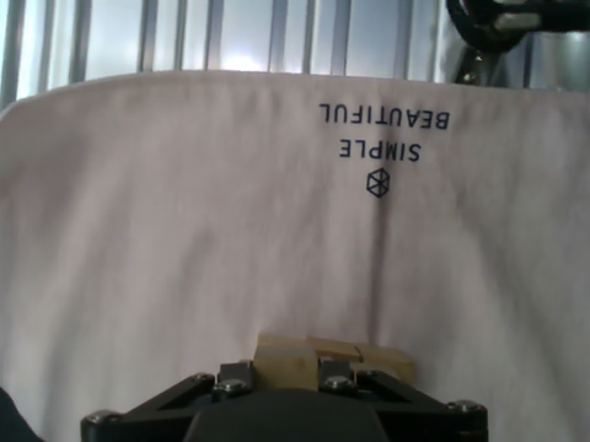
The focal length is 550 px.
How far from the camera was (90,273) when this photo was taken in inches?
13.34

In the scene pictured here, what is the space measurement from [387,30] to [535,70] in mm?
99

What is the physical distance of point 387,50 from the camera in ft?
1.16

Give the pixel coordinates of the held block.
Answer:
(289,359)

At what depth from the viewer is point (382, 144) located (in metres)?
0.34

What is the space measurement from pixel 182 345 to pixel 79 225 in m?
0.10

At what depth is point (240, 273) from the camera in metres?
0.35

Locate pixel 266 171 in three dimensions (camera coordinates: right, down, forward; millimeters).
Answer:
(-18, -31, 345)

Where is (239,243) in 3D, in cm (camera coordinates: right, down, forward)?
(-3.5, 1.4, 34.5)

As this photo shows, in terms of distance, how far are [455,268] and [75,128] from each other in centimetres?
24.9

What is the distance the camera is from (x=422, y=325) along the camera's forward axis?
0.35 metres

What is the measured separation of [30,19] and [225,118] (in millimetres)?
133

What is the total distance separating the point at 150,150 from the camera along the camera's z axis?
0.34 metres

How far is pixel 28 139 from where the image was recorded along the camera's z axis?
32.8 centimetres

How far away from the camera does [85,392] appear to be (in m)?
0.34
